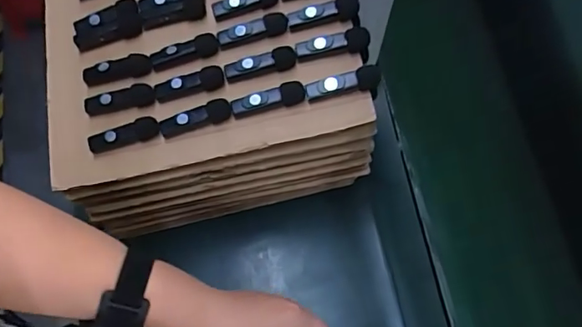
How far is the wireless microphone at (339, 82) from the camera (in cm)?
42.5
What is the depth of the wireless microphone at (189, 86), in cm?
44.6
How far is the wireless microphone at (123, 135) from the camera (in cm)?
44.0
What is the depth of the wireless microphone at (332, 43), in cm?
43.7
